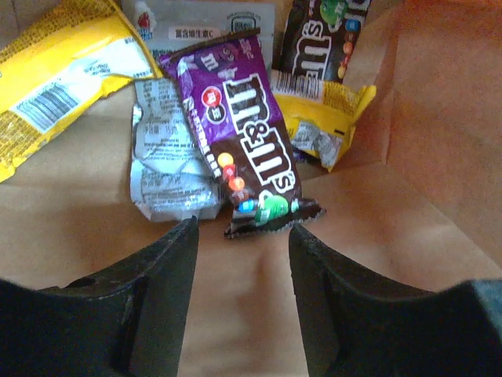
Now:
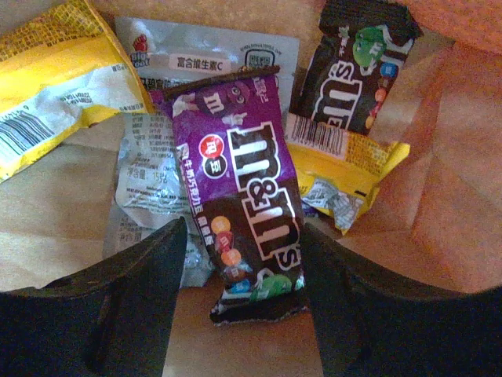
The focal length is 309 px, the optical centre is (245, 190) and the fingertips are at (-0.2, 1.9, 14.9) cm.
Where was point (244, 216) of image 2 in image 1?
[244, 152]
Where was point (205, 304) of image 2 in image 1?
[219, 228]
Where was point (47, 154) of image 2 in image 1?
[75, 122]
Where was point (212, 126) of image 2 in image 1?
[210, 81]
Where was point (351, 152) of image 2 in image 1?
[327, 96]
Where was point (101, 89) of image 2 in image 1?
[117, 60]
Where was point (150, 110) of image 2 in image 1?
[158, 74]
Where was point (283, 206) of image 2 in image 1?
[275, 143]
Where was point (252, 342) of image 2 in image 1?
[261, 247]
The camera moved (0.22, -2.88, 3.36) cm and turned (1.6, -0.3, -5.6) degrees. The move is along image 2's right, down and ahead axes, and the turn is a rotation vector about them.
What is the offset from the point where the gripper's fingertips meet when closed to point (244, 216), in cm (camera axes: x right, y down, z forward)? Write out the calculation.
Same point in image 1: (244, 152)
Lens distortion: small
With the camera's turn undone = (244, 152) rotated by (-1.6, 0.3, 5.6) degrees = (249, 161)
Parallax in y = 161 - 216 = -55 px
Pixels from centre = 161 - 190 = -29 px
Depth = (focal length * move down - pixels from centre * move ahead) / parallax = (309 * (-2.88) - (-29) * 3.36) / (-55) = (-889.92 - (-97.44)) / (-55) = -792.48 / (-55) = 14.4 cm
Right of the camera = (x - centre x) * depth / focal length = (244 - 245) * 14.4 / 309 = 0.0 cm
Down from the camera = (y - centre y) * depth / focal length = (216 - 190) * 14.4 / 309 = 1.2 cm
Offset = (right, down, depth) - fingertips = (0.0, 1.2, 14.4) - (-0.2, 1.9, 14.9) = (0.2, -0.7, -0.5) cm
Would the fingertips close on that exact spot? yes
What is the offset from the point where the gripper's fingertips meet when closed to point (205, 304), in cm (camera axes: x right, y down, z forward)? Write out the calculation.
Same point in image 1: (219, 228)
Lens distortion: small
With the camera's turn undone = (219, 228) rotated by (-1.6, 0.3, 5.6) degrees = (217, 234)
Parallax in y = 234 - 304 = -70 px
Pixels from centre = 234 - 190 = 44 px
Depth = (focal length * move down - pixels from centre * move ahead) / parallax = (309 * (-2.88) - 44 * 3.36) / (-70) = (-889.92 - 147.84) / (-70) = -1037.76 / (-70) = 14.8 cm
Right of the camera = (x - centre x) * depth / focal length = (205 - 245) * 14.8 / 309 = -1.9 cm
Down from the camera = (y - centre y) * depth / focal length = (304 - 190) * 14.8 / 309 = 5.5 cm
Offset = (right, down, depth) - fingertips = (-1.9, 5.5, 14.8) - (-0.2, 1.9, 14.9) = (-1.7, 3.6, -0.1) cm
Would the fingertips close on that exact spot? no
